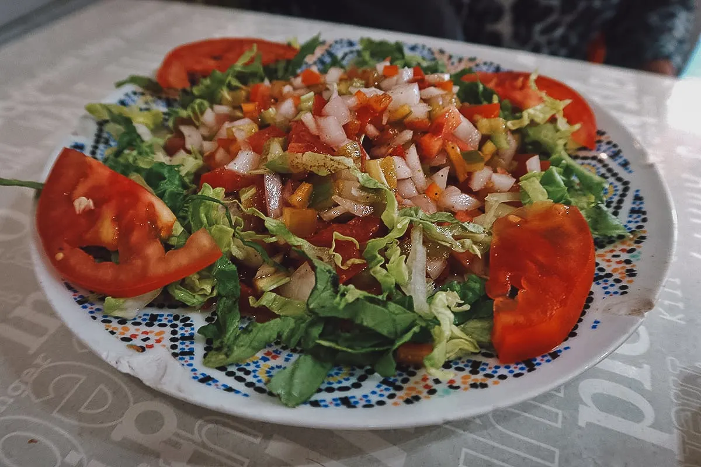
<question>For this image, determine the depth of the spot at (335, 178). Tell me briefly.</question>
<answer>About 28.7 centimetres.</answer>
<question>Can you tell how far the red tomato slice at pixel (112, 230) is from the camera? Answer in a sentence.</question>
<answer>It's about 27.5 centimetres away.</answer>
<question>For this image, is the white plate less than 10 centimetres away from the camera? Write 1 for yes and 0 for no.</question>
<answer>0</answer>
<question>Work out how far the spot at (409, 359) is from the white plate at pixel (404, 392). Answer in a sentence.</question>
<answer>That's roughly 1.6 centimetres.</answer>
